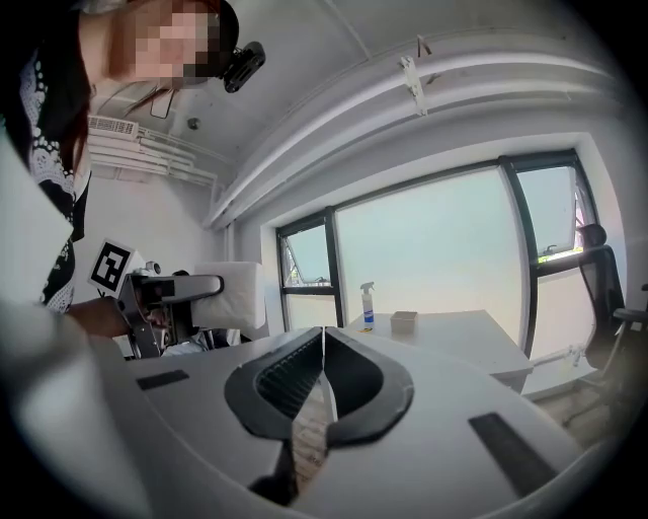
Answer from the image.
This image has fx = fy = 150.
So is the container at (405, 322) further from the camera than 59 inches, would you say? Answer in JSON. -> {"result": false}
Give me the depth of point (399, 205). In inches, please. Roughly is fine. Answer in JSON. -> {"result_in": 49}
